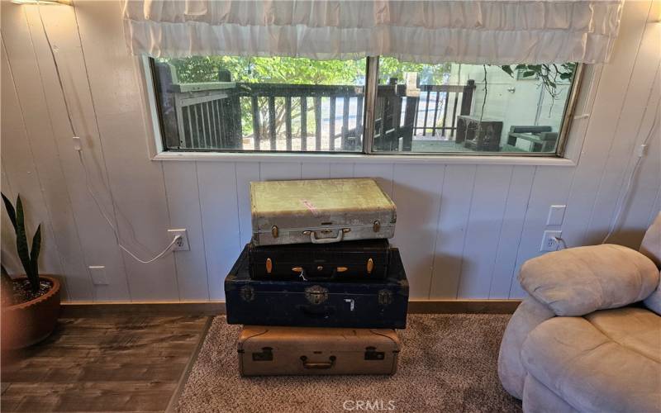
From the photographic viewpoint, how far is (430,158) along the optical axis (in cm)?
160

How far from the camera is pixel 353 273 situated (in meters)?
1.36

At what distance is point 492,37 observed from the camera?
4.50 feet

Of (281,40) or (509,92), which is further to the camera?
(509,92)

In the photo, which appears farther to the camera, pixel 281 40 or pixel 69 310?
pixel 69 310

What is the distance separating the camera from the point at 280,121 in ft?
5.20

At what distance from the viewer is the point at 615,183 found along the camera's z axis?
1680mm

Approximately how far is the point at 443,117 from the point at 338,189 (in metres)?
0.61

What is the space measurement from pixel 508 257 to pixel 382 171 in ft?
2.74

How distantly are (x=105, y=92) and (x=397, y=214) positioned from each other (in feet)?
4.59

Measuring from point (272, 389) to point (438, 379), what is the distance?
0.69 metres

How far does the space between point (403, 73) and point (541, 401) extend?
1341 millimetres

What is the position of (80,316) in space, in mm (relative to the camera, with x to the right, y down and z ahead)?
(-1308, 577, 1806)

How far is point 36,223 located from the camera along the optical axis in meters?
1.63

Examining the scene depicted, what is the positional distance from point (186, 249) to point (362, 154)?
3.24 ft

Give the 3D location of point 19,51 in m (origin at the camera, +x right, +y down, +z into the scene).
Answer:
(-1.23, -0.61, 1.37)

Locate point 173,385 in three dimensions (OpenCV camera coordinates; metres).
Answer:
(-0.65, 0.74, 1.43)

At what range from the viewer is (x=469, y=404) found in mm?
1348

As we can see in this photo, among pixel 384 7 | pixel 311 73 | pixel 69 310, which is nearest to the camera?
pixel 384 7

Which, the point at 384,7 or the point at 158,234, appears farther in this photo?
the point at 158,234

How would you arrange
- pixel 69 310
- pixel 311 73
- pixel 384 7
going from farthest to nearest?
1. pixel 69 310
2. pixel 311 73
3. pixel 384 7

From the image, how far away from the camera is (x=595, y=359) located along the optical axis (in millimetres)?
1009

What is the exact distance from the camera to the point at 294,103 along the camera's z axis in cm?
156
